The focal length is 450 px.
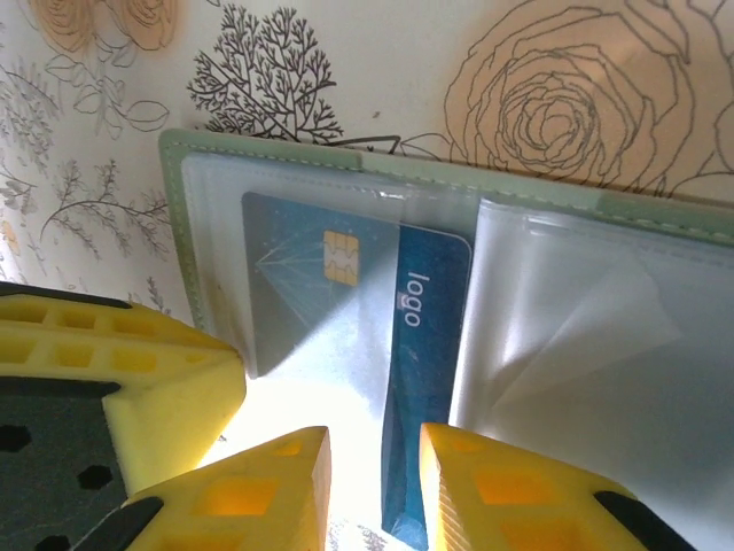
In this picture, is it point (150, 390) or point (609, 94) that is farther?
point (150, 390)

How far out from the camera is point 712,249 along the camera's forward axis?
0.210ft

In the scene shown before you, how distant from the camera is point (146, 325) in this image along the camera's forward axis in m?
0.12

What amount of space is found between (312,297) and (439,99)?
5.4cm

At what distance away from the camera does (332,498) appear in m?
0.14

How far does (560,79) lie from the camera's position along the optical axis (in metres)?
0.07

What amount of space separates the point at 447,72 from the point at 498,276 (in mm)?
36

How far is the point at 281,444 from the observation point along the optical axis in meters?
0.08

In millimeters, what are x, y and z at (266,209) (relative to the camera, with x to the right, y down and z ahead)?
(-25, -16, 108)

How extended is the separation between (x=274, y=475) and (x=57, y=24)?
149 millimetres

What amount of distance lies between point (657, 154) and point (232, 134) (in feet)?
0.29

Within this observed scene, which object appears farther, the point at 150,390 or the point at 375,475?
the point at 375,475

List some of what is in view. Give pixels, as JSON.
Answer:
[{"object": "clear plastic sleeve", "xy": [333, 343]}]

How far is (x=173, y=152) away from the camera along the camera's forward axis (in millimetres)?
123

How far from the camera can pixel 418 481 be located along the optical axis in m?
0.11

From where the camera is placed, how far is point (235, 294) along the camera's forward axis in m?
0.13

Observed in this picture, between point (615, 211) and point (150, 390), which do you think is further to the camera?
point (150, 390)

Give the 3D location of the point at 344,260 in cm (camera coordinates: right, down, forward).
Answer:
(-0.6, -0.3, 9.9)
